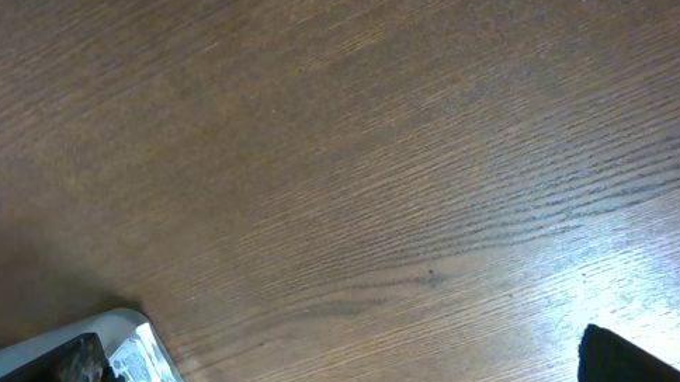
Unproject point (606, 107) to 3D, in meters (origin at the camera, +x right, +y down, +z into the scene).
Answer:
(0.134, -0.042, 0.233)

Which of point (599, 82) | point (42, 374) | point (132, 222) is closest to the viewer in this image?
point (42, 374)

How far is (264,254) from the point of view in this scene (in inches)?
10.37

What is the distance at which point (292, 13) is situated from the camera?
0.23 m

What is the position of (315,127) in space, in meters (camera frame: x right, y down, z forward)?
(-0.013, -0.034, 0.244)

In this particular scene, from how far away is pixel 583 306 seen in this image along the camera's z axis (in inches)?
10.19

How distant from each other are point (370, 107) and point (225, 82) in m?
0.08

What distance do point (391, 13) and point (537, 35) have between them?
7.3 cm

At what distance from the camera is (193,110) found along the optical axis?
246 mm

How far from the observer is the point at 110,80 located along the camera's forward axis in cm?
24.5

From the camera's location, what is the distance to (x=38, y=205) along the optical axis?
0.871 feet

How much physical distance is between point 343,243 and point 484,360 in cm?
10.9

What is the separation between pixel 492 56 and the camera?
230 millimetres

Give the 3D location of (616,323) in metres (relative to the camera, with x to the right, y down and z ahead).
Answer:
(0.156, 0.075, 0.260)

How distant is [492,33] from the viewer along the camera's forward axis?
0.747 feet

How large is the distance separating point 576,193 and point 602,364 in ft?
0.60

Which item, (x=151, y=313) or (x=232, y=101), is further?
(x=151, y=313)

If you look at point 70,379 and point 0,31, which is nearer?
point 70,379

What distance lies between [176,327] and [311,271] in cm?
9.4

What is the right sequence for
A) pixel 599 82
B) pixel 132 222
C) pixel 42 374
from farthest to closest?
pixel 132 222 → pixel 599 82 → pixel 42 374

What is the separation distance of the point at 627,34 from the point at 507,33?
0.06 m

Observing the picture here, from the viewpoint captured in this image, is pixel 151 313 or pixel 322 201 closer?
pixel 322 201

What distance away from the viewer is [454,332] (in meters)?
0.27
